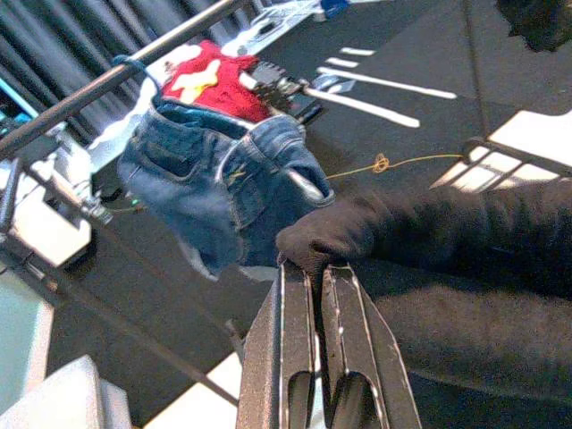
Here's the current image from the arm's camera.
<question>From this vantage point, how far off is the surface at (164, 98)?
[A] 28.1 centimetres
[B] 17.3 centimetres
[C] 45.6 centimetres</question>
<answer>C</answer>
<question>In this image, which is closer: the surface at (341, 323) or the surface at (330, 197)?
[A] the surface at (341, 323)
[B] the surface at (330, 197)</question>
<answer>A</answer>
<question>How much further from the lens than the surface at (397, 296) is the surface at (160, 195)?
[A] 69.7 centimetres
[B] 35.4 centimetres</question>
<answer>B</answer>
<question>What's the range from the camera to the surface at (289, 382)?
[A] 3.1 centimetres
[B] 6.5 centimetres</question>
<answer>B</answer>
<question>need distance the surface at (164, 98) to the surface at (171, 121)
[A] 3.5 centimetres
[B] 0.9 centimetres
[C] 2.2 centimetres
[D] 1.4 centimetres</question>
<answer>A</answer>
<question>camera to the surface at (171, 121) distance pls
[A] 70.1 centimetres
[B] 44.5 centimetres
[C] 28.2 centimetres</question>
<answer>B</answer>
